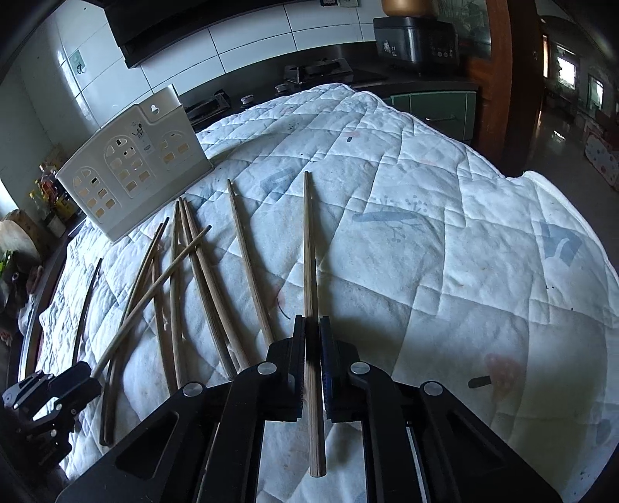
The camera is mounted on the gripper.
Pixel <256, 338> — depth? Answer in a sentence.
Pixel <256, 338> sits about 0.14 meters away.

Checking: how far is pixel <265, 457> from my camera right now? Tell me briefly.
0.09 meters from the camera.

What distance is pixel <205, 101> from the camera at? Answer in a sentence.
The camera is 0.70 meters from pixel <205, 101>.

